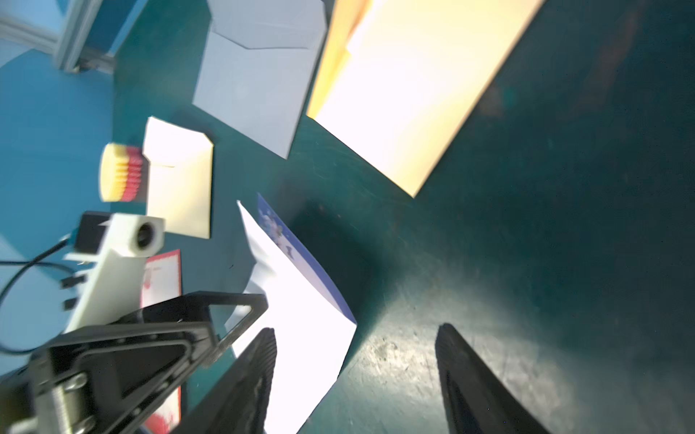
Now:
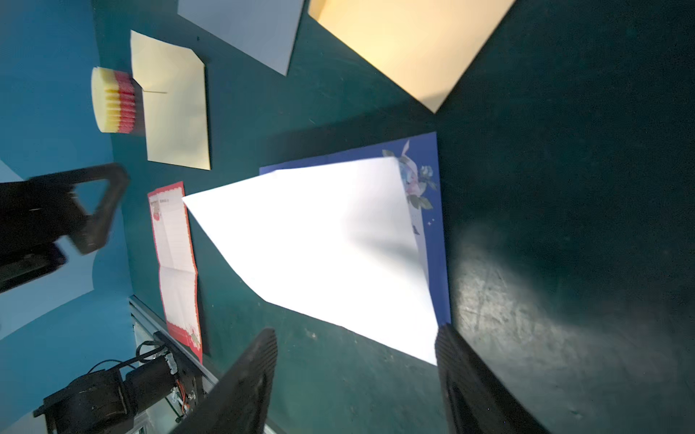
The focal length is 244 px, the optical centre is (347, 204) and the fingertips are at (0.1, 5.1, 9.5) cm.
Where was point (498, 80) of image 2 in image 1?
[462, 171]
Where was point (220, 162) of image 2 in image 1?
[219, 232]
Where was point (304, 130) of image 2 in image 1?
[300, 205]
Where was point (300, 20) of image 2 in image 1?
[300, 117]
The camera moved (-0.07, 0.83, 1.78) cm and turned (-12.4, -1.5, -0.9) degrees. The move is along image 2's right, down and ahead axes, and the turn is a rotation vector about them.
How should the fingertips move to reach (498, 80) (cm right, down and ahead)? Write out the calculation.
In image 1: (462, 171)
Lens distortion: small, but non-square pixels can throw off triangulation
Depth ≈ 11.3 cm
Right of the camera ≈ 7.0 cm
Down from the camera ≈ -5.4 cm
Offset = (right, down, depth) - fingertips = (7.0, -5.4, 11.3) - (0.1, 5.1, 9.5) = (6.9, -10.5, 1.8) cm
Would closing now pinch that exact spot? no
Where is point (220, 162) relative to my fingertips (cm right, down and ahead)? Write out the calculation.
In image 1: (219, 232)
Lens distortion: small, but non-square pixels can throw off triangulation
Depth ≈ 26.9 cm
Right of the camera ≈ -14.0 cm
Down from the camera ≈ -4.3 cm
Offset = (right, down, depth) - fingertips = (-14.0, -4.3, 26.9) - (0.1, 5.1, 9.5) = (-14.1, -9.4, 17.4) cm
Would closing now pinch that exact spot? no
